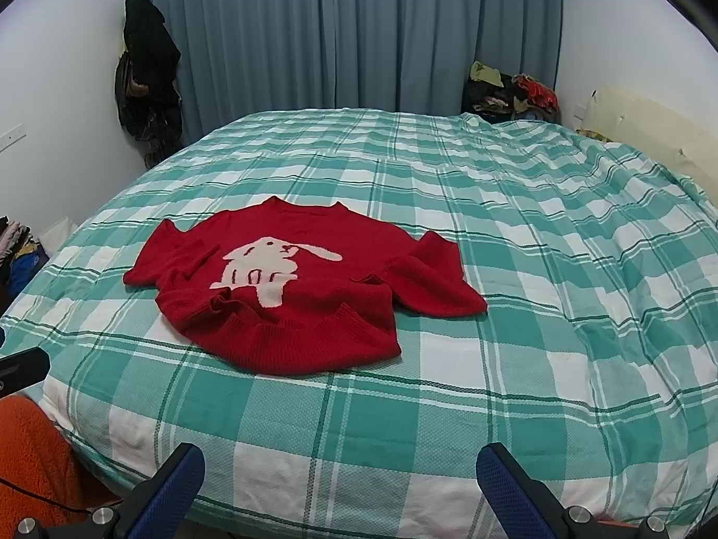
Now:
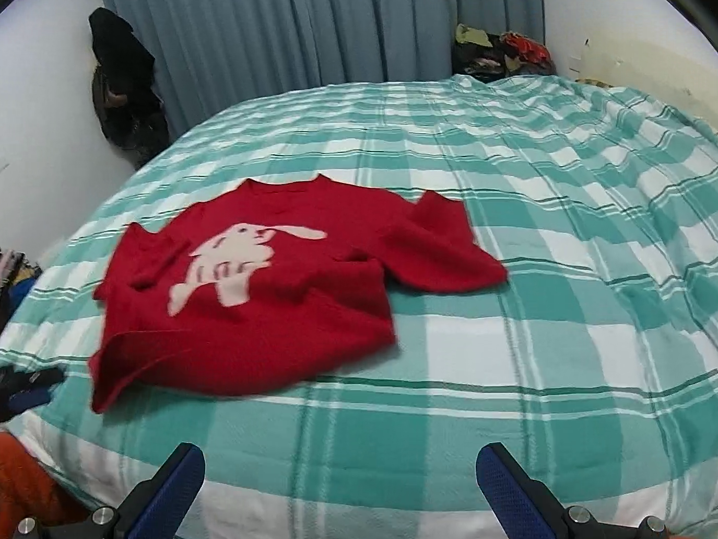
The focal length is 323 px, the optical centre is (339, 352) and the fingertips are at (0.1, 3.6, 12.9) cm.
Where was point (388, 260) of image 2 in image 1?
[394, 286]
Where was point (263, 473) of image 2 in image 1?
[292, 438]
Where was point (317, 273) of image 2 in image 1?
[340, 290]
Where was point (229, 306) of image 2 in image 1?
[266, 307]
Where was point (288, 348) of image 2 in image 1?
[316, 345]
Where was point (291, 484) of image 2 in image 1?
[314, 447]
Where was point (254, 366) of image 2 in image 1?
[288, 356]
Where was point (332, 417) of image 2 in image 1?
[348, 399]
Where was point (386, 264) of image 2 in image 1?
[393, 289]
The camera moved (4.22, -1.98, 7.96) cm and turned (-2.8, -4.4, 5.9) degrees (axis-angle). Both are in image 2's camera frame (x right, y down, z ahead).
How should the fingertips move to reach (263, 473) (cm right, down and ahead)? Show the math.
Match in image 1: (292, 438)
Lens distortion: small
Corrected for the turn = (292, 438) rotated by (2.8, 4.4, -5.9) degrees = (326, 424)
Shift in x = 326 - 263 = 63 px
Pixels from centre = 326 - 339 = -13 px
Depth = (focal length * move right - pixels from centre * move ahead) / shift = (323 * 4.22 - (-13) * 7.96) / 63 = (1363.06 - (-103.48)) / 63 = 1466.54 / 63 = 23.3 cm
Right of the camera ≈ -5.8 cm
Down from the camera ≈ 9.3 cm
From the fingertips = (right, down, depth) - fingertips = (-5.8, 9.3, 23.3) - (0.1, 3.6, 12.9) = (-5.9, 5.7, 10.4) cm
If I closed now, would that point be between the fingertips? no
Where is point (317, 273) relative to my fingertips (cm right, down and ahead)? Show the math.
Match in image 1: (340, 290)
Lens distortion: small
Corrected for the turn = (340, 290) rotated by (2.8, 4.4, -5.9) degrees = (358, 272)
Shift in x = 358 - 317 = 41 px
Pixels from centre = 358 - 339 = 19 px
Depth = (focal length * move right - pixels from centre * move ahead) / shift = (323 * 4.22 - 19 * 7.96) / 41 = (1363.06 - 151.24) / 41 = 1211.82 / 41 = 29.6 cm
Right of the camera ≈ -2.0 cm
Down from the camera ≈ -7.4 cm
From the fingertips = (right, down, depth) - fingertips = (-2.0, -7.4, 29.6) - (0.1, 3.6, 12.9) = (-2.1, -11.0, 16.7) cm
If I closed now, would that point be between the fingertips? no
